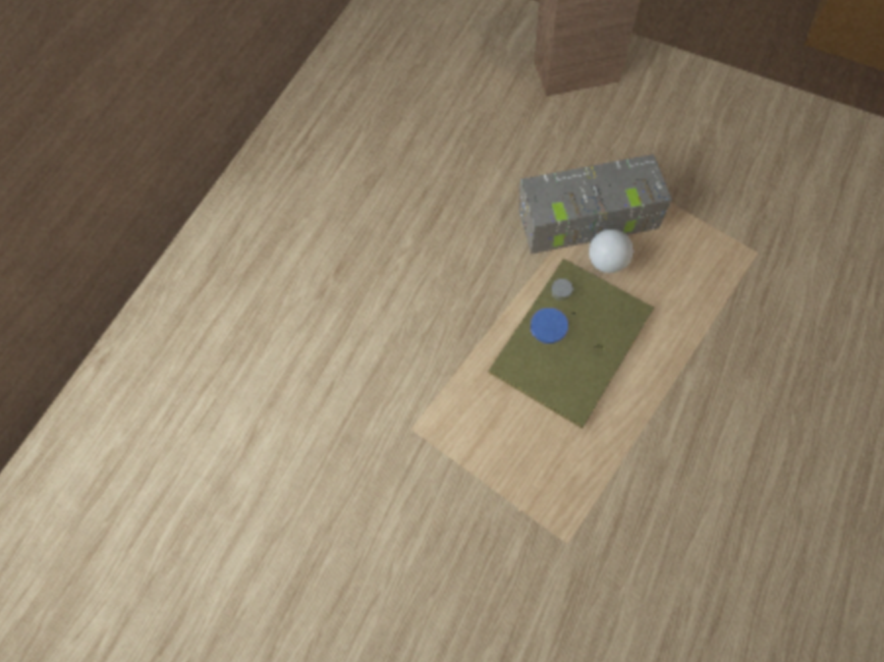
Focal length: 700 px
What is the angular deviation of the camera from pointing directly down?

Around 23°

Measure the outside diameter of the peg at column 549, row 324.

Around 1.8 inches

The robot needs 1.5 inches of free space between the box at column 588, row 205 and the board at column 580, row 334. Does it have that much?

Nope

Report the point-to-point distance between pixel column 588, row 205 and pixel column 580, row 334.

Around 6.5 inches

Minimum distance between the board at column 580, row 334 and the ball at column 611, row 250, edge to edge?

Around 0.3 inches

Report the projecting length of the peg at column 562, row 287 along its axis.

Around 0.4 inches

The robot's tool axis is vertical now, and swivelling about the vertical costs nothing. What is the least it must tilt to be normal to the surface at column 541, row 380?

Around 0°

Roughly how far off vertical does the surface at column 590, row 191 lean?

Around 90°

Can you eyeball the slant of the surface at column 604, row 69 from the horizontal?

Around 90°

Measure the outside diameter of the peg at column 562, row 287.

Around 1.0 inches

